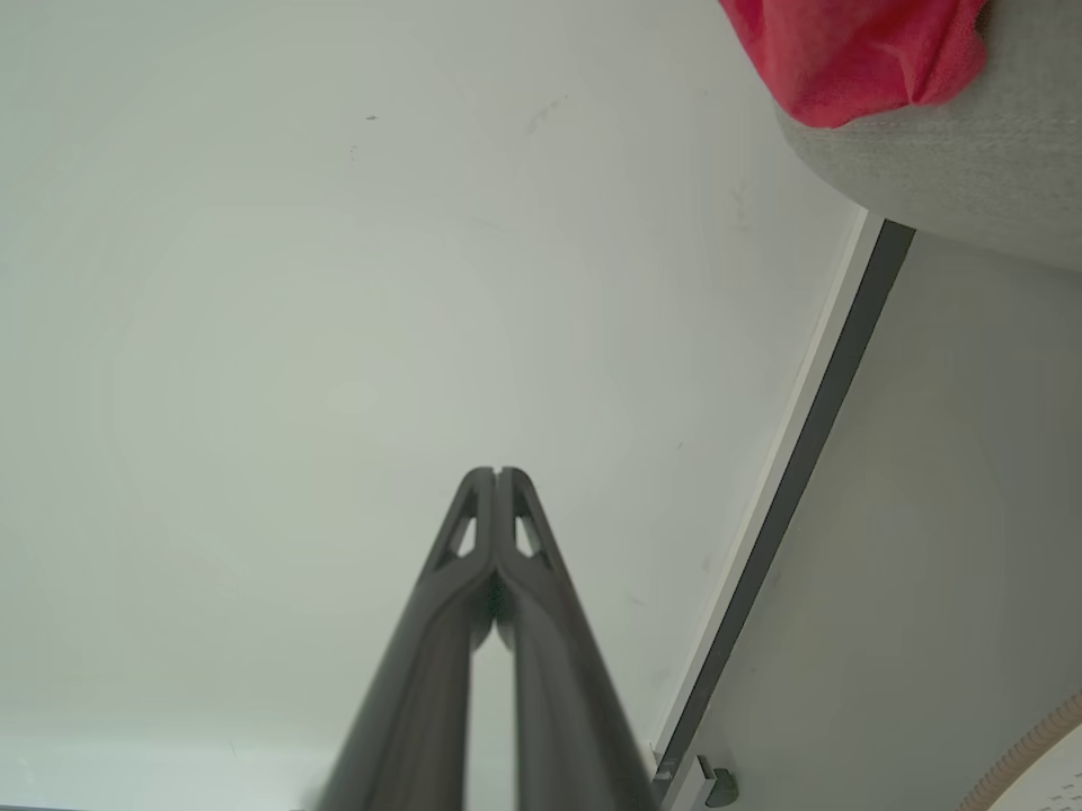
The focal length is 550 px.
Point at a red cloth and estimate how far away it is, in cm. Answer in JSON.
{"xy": [858, 58], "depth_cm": 19.3}
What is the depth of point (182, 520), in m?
0.735
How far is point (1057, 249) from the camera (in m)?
0.218
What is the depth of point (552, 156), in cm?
54.3
